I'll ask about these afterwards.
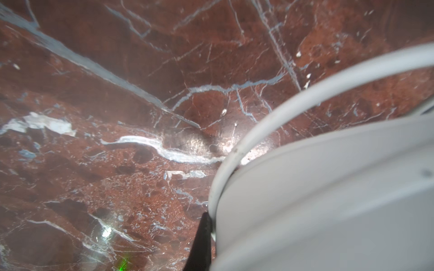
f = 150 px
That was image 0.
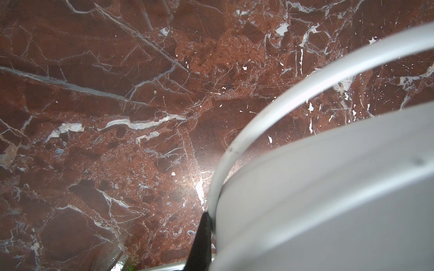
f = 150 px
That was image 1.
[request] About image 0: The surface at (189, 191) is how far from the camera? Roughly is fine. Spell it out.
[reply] fourteen centimetres
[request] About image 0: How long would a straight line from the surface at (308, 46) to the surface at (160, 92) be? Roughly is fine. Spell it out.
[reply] ten centimetres
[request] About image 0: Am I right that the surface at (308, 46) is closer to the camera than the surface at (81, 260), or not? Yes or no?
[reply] yes
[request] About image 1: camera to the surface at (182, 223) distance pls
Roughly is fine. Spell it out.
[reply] twenty-six centimetres
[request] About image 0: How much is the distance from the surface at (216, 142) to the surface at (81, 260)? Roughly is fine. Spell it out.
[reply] twenty-three centimetres
